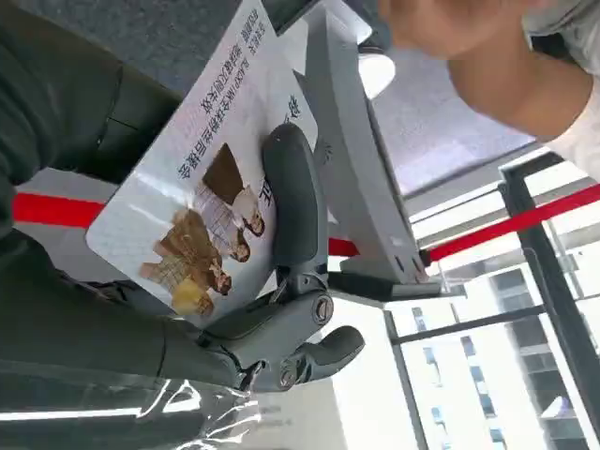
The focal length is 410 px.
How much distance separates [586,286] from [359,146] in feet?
8.04

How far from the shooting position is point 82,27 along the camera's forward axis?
1.26 m

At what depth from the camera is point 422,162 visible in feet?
9.28

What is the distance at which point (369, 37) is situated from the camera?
155.2 cm

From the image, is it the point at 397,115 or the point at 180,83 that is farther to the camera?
the point at 397,115

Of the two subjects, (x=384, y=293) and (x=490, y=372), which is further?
(x=490, y=372)

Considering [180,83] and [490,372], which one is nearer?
[180,83]

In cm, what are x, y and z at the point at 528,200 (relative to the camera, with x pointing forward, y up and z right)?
(308.4, 18.9, 173.4)

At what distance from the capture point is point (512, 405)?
10.149 ft

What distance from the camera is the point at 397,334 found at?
3.79 meters

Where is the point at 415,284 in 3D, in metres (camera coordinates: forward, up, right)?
(1.110, -0.163, 0.316)

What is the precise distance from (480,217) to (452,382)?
4.665ft

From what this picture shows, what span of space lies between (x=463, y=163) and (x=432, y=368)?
180.7 centimetres

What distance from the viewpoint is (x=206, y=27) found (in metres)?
1.36

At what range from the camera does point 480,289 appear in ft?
11.16

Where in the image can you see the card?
(199, 201)

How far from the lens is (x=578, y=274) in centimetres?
283.3

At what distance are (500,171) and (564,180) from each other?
0.48 meters
